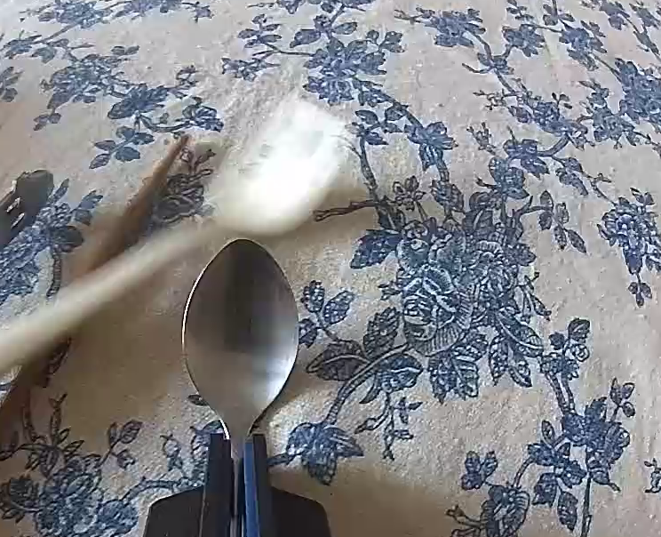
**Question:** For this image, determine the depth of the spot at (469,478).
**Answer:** Somewhere near 131mm.

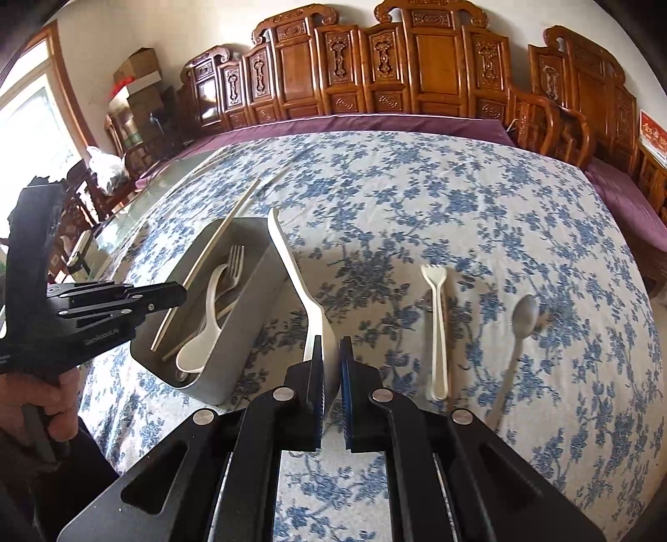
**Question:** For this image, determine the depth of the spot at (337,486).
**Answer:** Somewhere near 152mm.

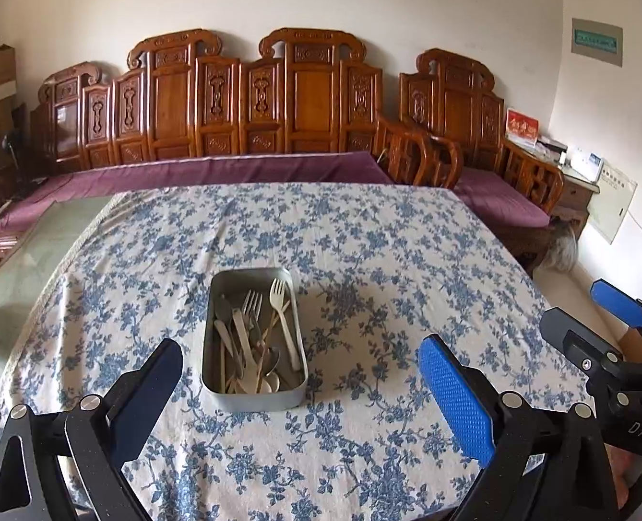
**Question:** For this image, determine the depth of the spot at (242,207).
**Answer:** Somewhere near 699mm.

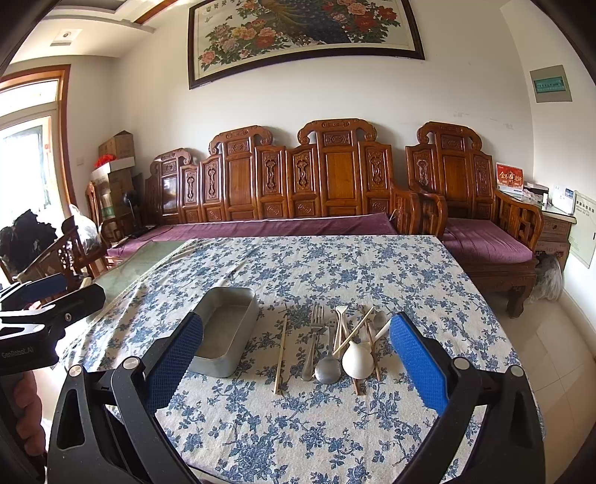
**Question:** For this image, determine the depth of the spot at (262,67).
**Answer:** Somewhere near 1261mm.

